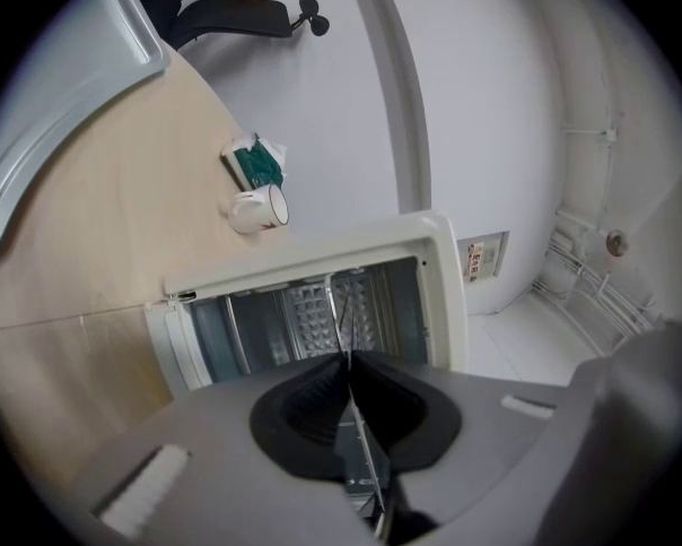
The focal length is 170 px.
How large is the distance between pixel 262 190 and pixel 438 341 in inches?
11.86

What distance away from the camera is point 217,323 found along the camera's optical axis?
165 mm

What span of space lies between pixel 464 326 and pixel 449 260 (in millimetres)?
48

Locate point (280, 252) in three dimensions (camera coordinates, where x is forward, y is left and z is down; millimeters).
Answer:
(108, 40, -13)

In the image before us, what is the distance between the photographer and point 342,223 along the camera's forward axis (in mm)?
1077

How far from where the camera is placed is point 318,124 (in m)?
0.76

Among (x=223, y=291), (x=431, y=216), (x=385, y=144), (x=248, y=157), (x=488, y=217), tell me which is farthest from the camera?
(x=488, y=217)

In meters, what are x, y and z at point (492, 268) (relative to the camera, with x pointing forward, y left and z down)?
(1.197, -1.328, -0.039)

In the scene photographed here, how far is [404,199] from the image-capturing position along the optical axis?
1.00m

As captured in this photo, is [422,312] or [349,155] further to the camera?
[349,155]

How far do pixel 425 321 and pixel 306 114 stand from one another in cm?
112.4

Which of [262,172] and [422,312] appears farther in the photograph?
[262,172]

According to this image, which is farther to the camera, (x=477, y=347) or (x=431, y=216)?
(x=477, y=347)

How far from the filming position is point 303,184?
943mm

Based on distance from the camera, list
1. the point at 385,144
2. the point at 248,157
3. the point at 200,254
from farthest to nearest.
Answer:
the point at 385,144 → the point at 248,157 → the point at 200,254

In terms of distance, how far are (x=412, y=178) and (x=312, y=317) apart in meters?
1.02

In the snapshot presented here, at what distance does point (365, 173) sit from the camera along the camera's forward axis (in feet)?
3.01

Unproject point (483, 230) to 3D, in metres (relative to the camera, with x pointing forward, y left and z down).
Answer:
(0.982, -1.015, -0.306)

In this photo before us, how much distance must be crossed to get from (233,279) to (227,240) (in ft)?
0.62

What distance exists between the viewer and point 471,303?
4.425 ft

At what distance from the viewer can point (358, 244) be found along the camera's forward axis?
104mm

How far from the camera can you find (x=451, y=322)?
103 mm

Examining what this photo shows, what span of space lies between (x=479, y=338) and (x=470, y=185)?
130.3 centimetres
